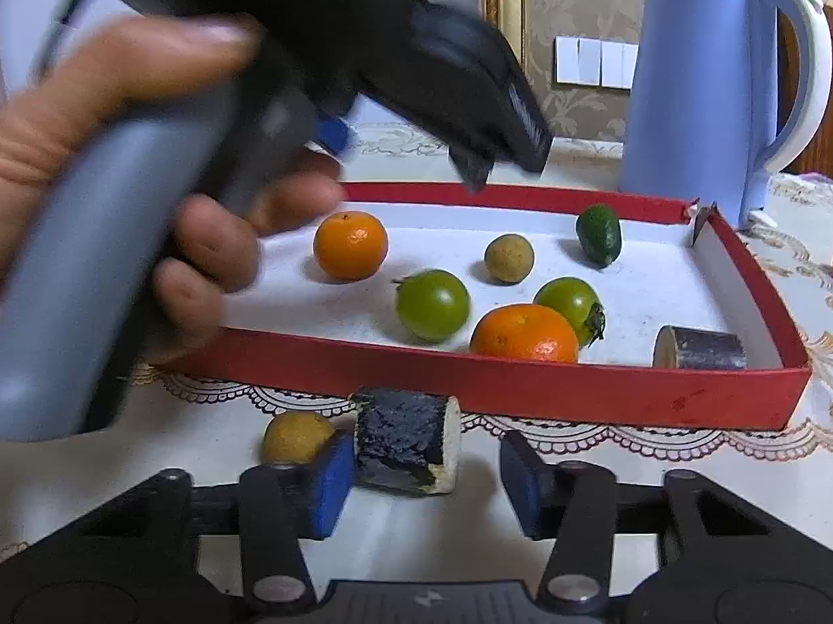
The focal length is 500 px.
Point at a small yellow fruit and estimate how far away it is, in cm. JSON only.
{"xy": [508, 258], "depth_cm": 28.1}
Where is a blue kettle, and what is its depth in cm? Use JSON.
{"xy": [702, 136], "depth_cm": 34.7}
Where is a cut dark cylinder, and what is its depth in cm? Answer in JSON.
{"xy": [680, 348], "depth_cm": 18.1}
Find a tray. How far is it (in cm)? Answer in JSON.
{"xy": [643, 290], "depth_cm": 28.2}
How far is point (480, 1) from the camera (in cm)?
78.0
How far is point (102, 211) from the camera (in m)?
0.083
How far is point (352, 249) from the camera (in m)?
0.284
